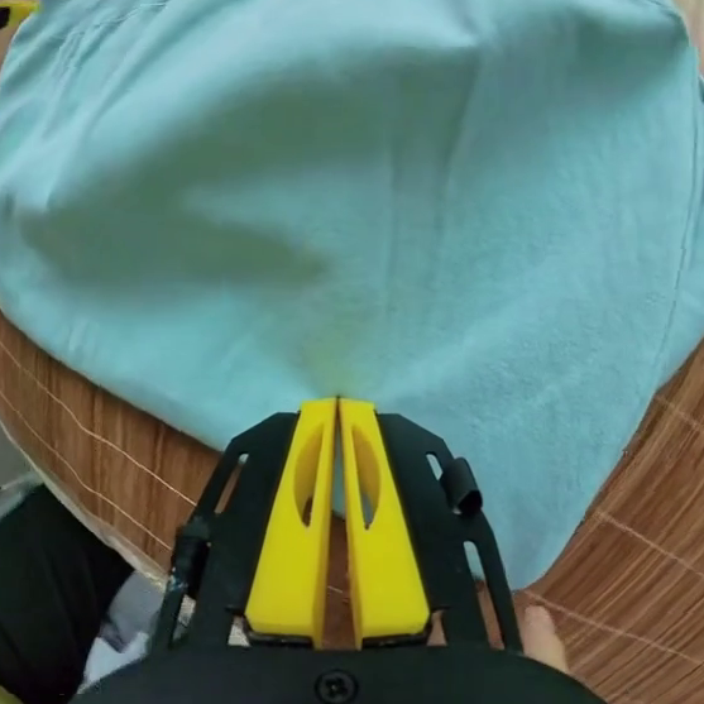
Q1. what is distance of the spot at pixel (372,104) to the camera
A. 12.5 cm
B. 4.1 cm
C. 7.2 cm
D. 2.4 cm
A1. A

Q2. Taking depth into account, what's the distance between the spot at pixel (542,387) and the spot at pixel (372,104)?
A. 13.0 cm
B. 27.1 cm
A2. A

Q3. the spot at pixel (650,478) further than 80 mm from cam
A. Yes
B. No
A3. A

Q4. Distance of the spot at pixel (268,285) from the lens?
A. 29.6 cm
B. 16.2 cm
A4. B

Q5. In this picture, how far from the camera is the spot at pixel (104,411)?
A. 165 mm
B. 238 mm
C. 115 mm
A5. B

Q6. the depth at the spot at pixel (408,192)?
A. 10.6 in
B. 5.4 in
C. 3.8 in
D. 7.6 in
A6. B

